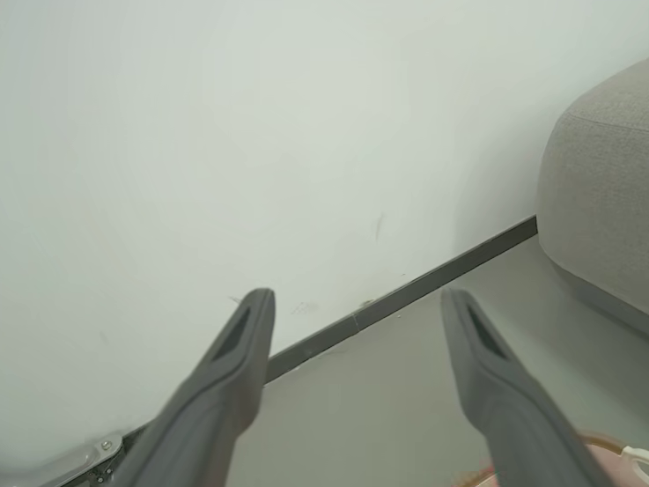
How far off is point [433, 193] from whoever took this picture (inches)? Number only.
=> 31.5
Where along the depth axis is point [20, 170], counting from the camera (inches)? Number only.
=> 23.6
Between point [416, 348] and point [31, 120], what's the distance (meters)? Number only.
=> 0.675
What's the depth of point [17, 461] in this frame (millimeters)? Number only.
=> 735
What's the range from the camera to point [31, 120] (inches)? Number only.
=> 23.0
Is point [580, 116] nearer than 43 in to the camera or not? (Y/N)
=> Y
